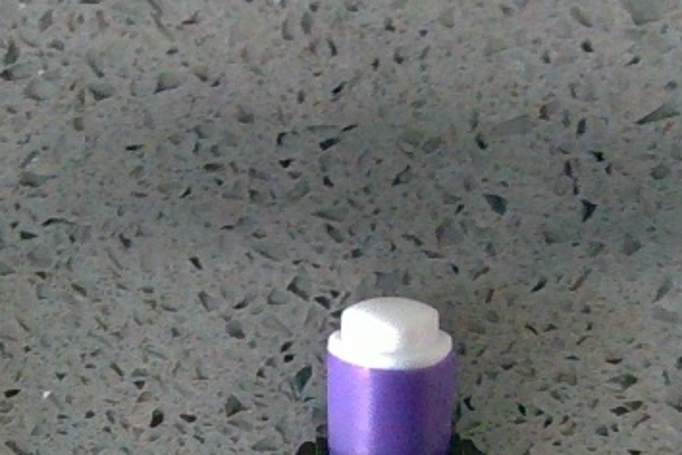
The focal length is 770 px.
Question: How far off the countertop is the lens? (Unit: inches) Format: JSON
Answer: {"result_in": 3.9}

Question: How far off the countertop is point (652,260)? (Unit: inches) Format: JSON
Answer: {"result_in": 0.0}

